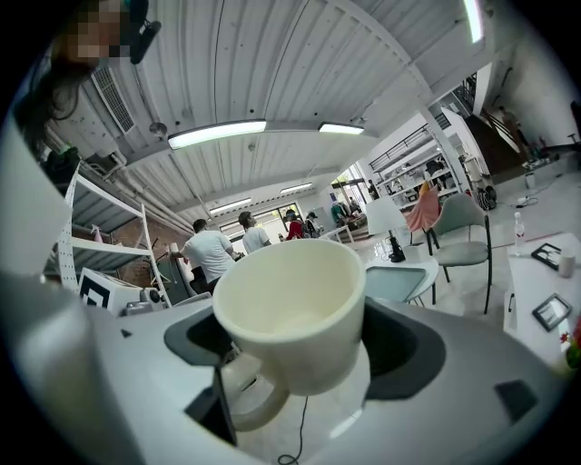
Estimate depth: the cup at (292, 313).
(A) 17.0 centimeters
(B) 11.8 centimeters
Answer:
(B) 11.8 centimeters
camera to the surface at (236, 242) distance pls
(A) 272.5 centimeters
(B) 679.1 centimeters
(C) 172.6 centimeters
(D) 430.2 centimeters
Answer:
(D) 430.2 centimeters
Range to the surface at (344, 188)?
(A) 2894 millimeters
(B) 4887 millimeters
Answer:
(B) 4887 millimeters
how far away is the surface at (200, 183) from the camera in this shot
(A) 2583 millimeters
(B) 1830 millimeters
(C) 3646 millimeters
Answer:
(A) 2583 millimeters
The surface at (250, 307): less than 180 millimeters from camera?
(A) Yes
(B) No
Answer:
(A) Yes
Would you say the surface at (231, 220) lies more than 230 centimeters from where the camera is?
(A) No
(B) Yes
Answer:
(B) Yes
